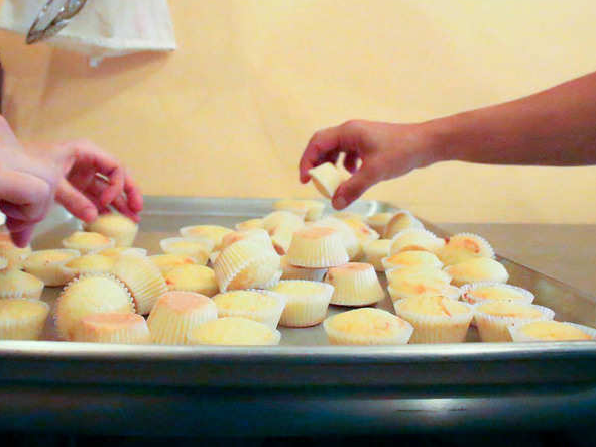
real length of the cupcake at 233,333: 0.05 m
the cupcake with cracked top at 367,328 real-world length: 0.05 m
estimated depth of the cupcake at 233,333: 0.51 m
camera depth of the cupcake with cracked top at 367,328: 0.53 m
